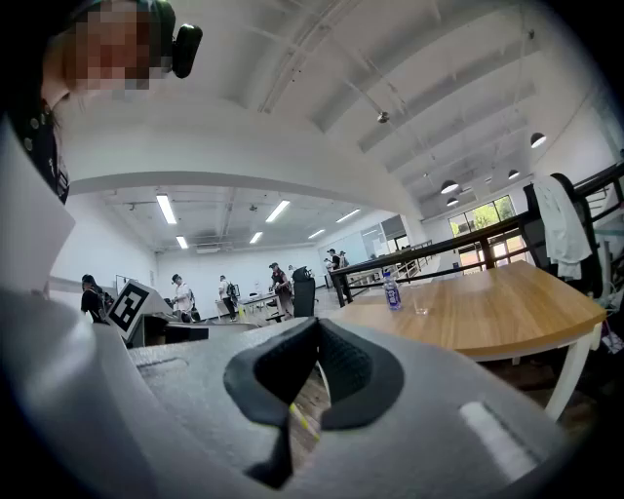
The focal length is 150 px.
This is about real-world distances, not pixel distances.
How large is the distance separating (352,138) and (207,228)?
5.64 metres

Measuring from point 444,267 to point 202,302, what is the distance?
9988mm

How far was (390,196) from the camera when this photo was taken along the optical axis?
147.37 inches

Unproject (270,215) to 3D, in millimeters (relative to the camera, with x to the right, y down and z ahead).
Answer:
(-1256, -911, 4187)

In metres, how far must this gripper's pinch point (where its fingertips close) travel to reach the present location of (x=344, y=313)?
0.96

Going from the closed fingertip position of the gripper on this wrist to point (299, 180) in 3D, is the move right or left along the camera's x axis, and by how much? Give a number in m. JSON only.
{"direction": "left", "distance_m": 0.181}

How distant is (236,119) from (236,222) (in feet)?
13.29

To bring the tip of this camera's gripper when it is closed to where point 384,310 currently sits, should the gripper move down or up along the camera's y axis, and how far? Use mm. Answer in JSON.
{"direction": "down", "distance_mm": 323}

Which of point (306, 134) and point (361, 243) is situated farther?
point (361, 243)

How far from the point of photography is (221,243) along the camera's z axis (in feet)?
18.37

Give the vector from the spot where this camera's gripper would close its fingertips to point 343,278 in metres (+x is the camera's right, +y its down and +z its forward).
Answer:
(0.404, 0.359, 1.773)

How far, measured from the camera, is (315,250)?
6.13m

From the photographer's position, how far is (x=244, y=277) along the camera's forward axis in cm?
580.0

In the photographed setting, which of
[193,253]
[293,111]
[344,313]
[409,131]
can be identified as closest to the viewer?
[344,313]

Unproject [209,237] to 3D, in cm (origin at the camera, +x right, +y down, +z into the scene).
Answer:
(-432.0, -39.4, 537.0)

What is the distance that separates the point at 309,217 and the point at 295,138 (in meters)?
3.73

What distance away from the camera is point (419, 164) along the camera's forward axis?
12.302 feet

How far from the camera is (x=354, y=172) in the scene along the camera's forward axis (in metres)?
2.89

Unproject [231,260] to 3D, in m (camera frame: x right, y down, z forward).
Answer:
(-3.421, 0.583, 5.695)

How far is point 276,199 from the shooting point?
14.393 ft

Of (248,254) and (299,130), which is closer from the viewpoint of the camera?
(299,130)

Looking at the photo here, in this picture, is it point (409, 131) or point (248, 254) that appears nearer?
point (409, 131)

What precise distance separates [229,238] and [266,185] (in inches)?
195.93

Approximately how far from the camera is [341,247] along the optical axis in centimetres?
588.0

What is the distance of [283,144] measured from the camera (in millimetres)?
1935

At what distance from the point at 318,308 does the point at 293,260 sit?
99.30 inches

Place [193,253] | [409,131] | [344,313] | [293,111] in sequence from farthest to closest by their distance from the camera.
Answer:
[193,253] > [409,131] > [293,111] > [344,313]
